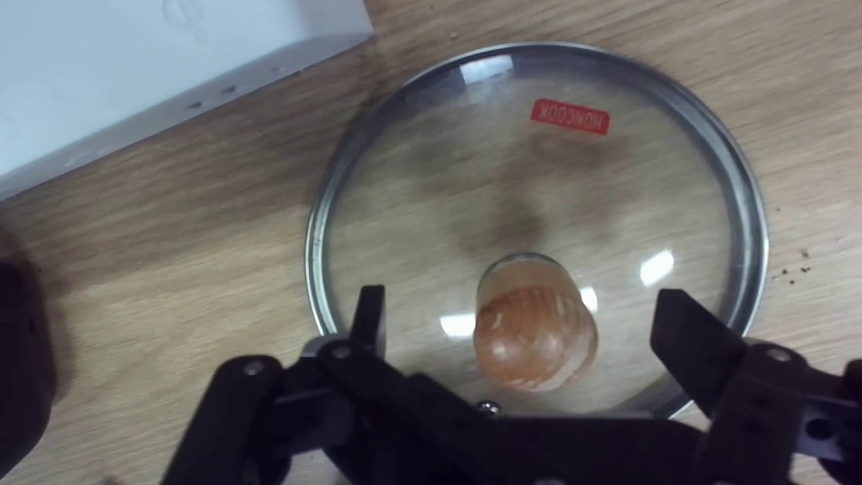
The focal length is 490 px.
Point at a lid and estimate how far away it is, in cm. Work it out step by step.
Location: (540, 150)
Edge pixels: (346, 137), (749, 321)
Size in the image = √((749 - 346)² + (321 - 137)²) = 443 px
Actual size ≈ 17.1 cm
Depth = focal length · actual size / size in the image = 490 · 17.1 / 443 = 18.9 cm
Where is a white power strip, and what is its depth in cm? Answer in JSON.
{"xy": [118, 68], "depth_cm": 13.1}
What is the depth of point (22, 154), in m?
0.14
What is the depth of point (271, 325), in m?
0.22
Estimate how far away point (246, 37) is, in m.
0.13
